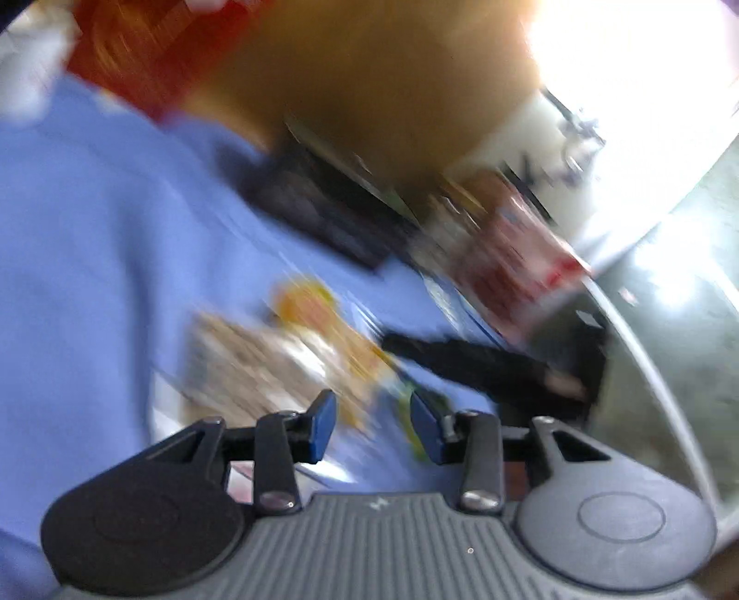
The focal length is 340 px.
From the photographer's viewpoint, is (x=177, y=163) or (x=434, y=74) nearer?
(x=177, y=163)

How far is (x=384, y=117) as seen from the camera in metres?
0.457

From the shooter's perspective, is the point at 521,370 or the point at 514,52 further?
the point at 514,52

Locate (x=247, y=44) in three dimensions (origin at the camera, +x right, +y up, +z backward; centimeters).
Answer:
(-17.1, 35.7, -31.9)

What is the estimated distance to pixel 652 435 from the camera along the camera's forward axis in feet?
1.657

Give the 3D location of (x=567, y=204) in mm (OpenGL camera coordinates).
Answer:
(439, 261, -679)

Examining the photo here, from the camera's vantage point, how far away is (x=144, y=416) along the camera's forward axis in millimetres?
124

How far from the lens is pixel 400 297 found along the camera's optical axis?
1.402 feet

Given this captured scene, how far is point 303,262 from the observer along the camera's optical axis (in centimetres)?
31.2

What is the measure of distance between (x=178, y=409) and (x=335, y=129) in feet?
1.490

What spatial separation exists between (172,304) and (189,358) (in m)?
0.036

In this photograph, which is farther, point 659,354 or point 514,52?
point 659,354

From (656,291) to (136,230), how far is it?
2.877 ft

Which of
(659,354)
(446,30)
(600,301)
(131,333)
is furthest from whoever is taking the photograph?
(600,301)

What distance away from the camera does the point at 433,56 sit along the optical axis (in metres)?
0.386

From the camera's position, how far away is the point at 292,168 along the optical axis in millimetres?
301

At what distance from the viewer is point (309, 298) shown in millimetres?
229

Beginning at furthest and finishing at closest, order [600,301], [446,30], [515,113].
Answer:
[600,301], [515,113], [446,30]

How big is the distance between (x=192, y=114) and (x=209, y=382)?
1.250ft

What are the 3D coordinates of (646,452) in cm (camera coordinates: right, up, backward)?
(55.0, -27.8, -50.3)

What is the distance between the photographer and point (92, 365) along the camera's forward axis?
0.378 feet

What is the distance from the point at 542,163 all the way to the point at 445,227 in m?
0.285

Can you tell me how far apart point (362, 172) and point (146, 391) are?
401 mm
